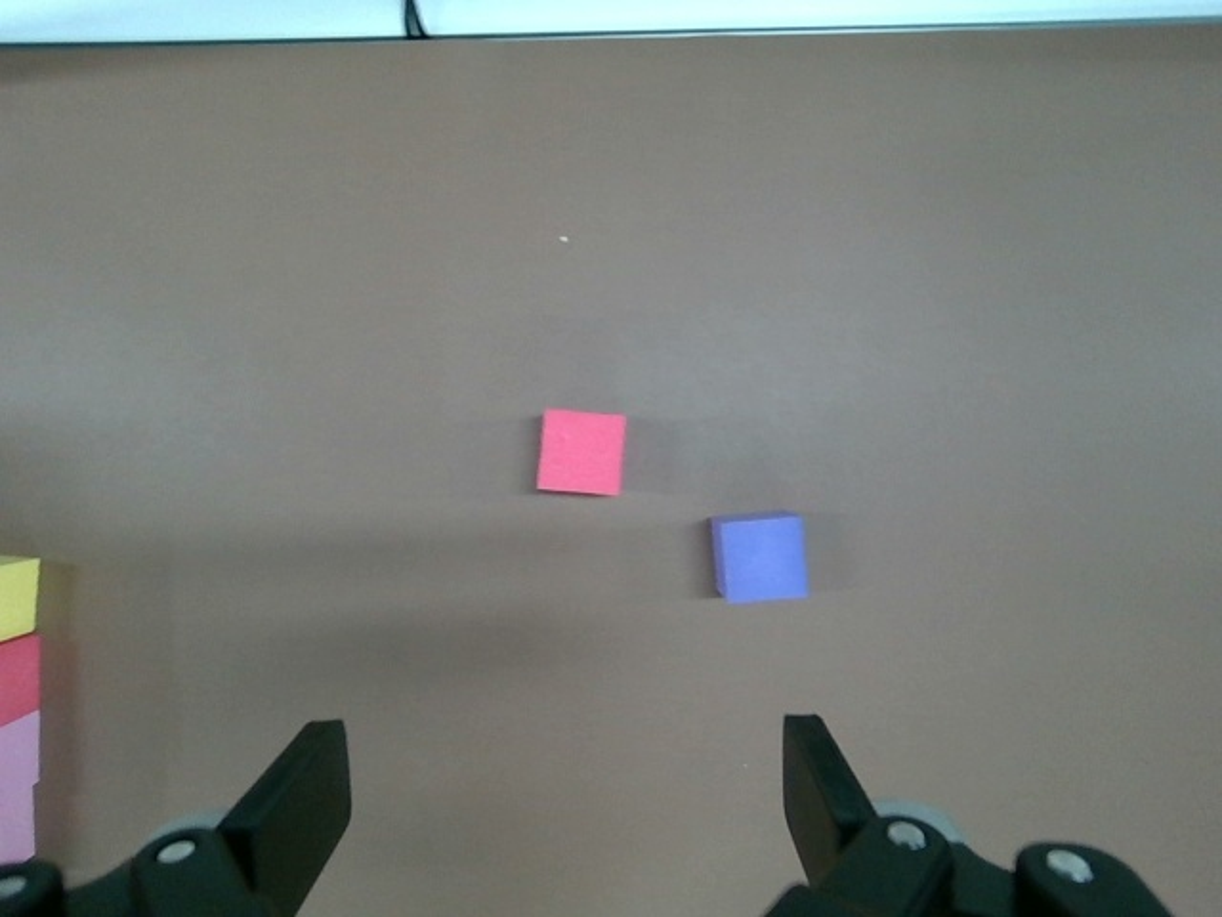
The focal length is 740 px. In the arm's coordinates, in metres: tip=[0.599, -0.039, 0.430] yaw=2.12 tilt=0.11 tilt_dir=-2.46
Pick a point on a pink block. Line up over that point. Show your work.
Pink block: pixel (583, 444)
Where the gripper would land: (605, 533)
Error right in the picture ≈ -0.014 m
Error up in the picture ≈ 0.071 m
Picture right, in the arm's axes = (cos(yaw), sin(yaw)) = (cos(2.12), sin(2.12)) = (-0.522, 0.853)
Picture up, in the arm's axes = (-sin(yaw), cos(yaw)) = (-0.853, -0.522)
Move = error right × picture right + error up × picture up = -0.014 × (-0.522, 0.853) + 0.071 × (-0.853, -0.522) = (-0.053, -0.049) m
Target = tip + move = (0.599, -0.039) + (-0.053, -0.049) = (0.546, -0.088) m
Distance to move = √((-0.053)² + (-0.049)²) = 0.072 m
Already lined up (within 0.02 m)? 0.072 ≥ 0.02, so no
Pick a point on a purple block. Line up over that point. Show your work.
Purple block: pixel (760, 545)
Where the gripper would land: (605, 533)
Error right in the picture ≈ 0.115 m
Error up in the picture ≈ -0.004 m
Picture right, in the arm's axes = (cos(yaw), sin(yaw)) = (cos(2.12), sin(2.12)) = (-0.522, 0.853)
Picture up, in the arm's axes = (-sin(yaw), cos(yaw)) = (-0.853, -0.522)
Move = error right × picture right + error up × picture up = 0.115 × (-0.522, 0.853) + (-0.004) × (-0.853, -0.522) = (-0.057, 0.100) m
Target = tip + move = (0.599, -0.039) + (-0.057, 0.100) = (0.542, 0.061) m
Distance to move = √((-0.057)² + 0.100²) = 0.115 m
Already lined up (within 0.02 m)? 0.115 ≥ 0.02, so no
